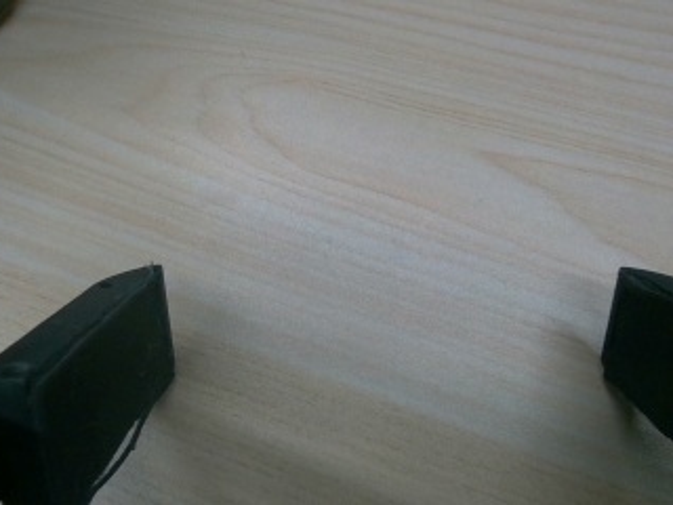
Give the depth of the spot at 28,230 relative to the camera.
115 millimetres

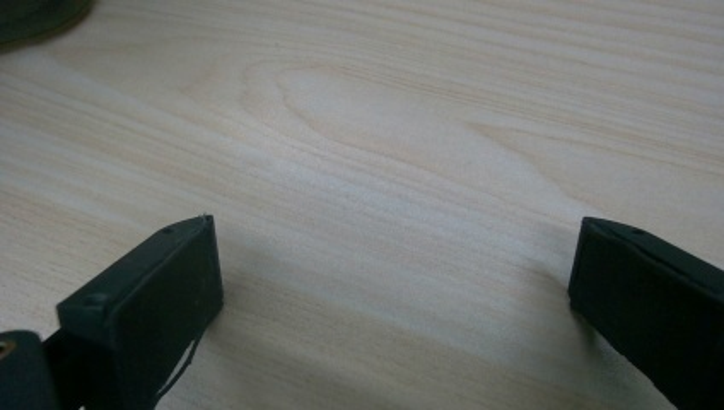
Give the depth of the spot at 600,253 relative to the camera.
77 millimetres

